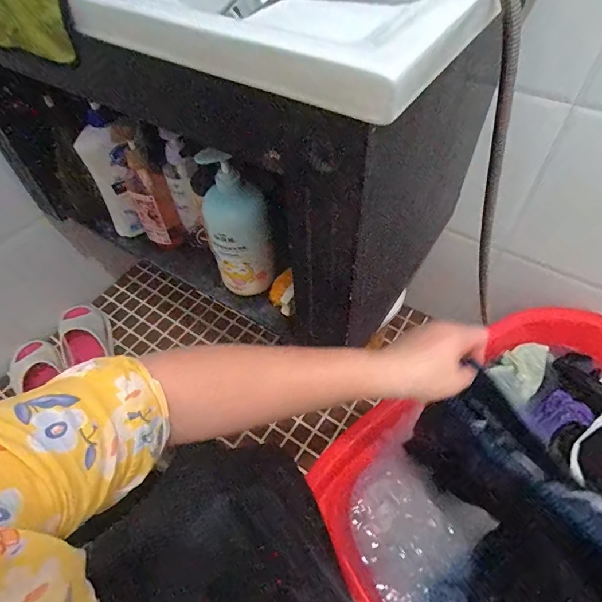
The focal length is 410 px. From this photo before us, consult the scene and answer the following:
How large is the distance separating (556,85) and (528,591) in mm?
712

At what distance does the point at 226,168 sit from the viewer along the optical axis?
0.556 m

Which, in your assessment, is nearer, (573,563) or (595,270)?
(573,563)

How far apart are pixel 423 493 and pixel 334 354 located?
1.423ft

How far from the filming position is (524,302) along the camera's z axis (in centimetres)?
87.6

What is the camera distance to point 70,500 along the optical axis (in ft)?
0.860

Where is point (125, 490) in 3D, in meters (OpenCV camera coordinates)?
(-0.135, 0.146, 0.320)

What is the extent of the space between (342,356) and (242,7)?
1.109 ft

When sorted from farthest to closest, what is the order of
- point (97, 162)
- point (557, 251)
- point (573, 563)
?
point (557, 251)
point (97, 162)
point (573, 563)

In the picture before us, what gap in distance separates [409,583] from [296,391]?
446 millimetres

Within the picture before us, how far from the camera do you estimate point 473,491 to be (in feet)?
2.152

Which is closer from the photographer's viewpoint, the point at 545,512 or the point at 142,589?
the point at 142,589

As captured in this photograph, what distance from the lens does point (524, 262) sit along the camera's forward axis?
2.701 feet

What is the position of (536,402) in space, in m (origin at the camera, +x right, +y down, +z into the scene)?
(0.433, 0.186, 0.761)

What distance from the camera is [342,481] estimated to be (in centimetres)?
66.9

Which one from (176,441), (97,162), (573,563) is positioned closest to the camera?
(176,441)

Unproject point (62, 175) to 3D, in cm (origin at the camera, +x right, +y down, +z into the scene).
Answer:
(-47.4, -25.0, 82.2)

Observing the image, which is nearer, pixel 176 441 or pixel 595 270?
pixel 176 441

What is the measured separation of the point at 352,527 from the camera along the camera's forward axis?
2.105ft

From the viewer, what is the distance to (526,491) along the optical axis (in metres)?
0.628

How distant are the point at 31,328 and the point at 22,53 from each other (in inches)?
42.97

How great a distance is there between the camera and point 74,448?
26.6 cm

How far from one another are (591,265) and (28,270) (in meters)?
1.322
